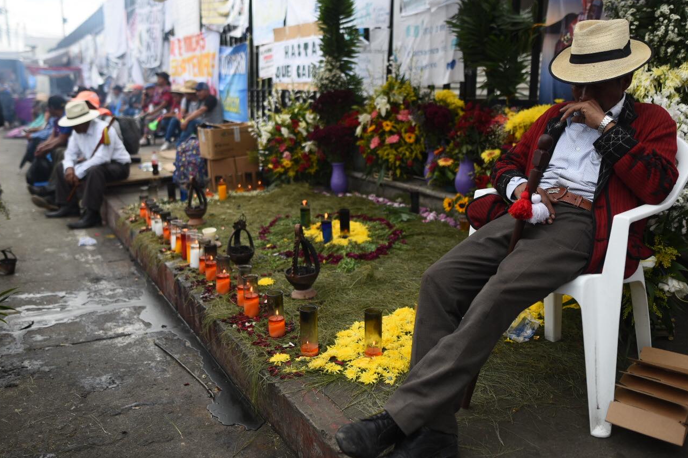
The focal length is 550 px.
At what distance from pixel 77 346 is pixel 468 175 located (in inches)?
136

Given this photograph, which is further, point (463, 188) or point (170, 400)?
point (463, 188)

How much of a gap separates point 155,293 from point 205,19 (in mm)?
9385

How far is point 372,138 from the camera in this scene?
6.06m

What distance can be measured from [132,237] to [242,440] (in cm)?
355

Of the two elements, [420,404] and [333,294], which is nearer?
[420,404]

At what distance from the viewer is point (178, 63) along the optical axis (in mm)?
14518

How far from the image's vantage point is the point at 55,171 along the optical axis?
712cm

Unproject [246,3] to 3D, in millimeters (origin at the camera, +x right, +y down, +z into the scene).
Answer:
(-1900, -4420, 10680)

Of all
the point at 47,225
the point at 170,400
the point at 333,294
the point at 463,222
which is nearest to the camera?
the point at 170,400

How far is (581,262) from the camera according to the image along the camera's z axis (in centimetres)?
229

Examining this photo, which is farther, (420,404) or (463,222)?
(463,222)

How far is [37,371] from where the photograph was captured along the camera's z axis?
3.35m

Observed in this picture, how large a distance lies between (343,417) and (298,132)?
512 centimetres

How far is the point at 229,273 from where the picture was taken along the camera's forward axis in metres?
3.97

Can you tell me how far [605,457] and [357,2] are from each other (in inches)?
268

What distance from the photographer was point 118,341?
3785 millimetres

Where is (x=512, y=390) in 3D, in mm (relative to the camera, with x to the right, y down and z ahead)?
(753, 720, 2507)

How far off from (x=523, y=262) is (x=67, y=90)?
3374 cm

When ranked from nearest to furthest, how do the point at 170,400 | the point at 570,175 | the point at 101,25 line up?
the point at 570,175
the point at 170,400
the point at 101,25

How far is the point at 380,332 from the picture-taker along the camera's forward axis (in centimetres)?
280

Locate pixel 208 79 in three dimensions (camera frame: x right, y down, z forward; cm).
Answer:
(-311, -344, 1261)

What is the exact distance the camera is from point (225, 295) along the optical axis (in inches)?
149
